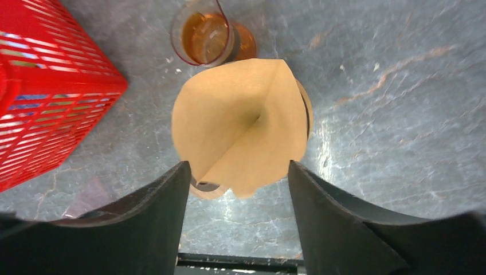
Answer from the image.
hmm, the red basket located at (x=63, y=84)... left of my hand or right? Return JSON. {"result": "left"}
